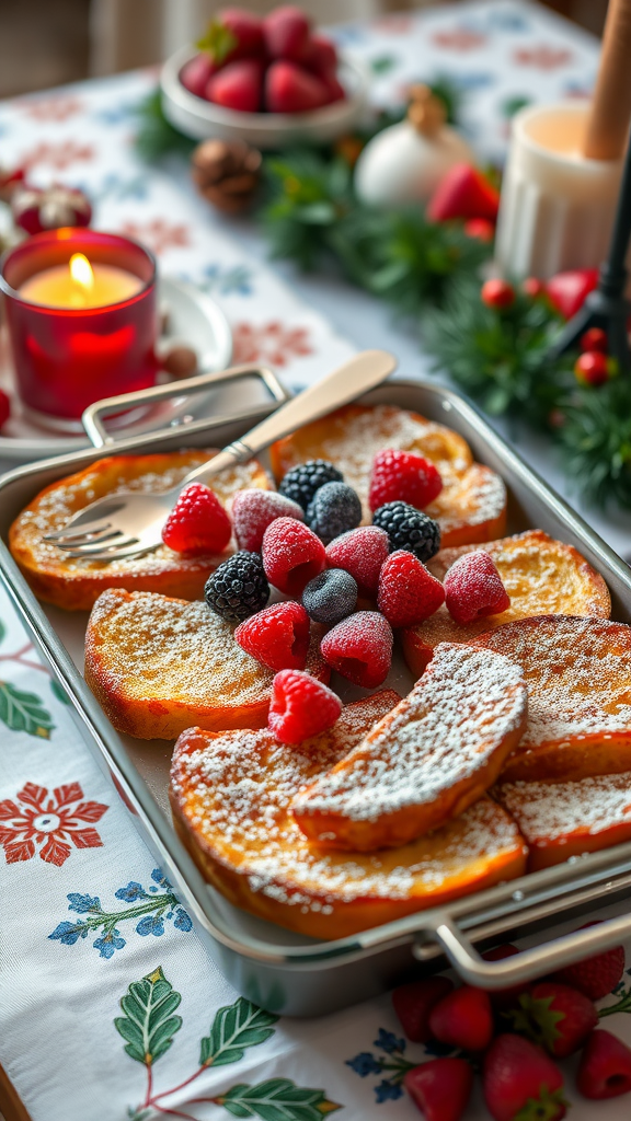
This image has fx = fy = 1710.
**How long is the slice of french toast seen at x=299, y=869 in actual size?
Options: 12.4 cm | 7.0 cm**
12.4 cm

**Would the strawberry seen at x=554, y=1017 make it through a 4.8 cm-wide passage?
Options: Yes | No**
Yes

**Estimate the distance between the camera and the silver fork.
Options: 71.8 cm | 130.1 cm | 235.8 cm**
71.8 cm

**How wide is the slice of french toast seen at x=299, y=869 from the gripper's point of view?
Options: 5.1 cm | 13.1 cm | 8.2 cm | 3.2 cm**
8.2 cm

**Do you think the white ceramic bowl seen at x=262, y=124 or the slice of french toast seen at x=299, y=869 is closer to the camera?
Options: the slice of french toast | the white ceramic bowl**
the slice of french toast

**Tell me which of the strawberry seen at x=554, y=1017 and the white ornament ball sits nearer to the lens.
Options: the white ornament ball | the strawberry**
the strawberry

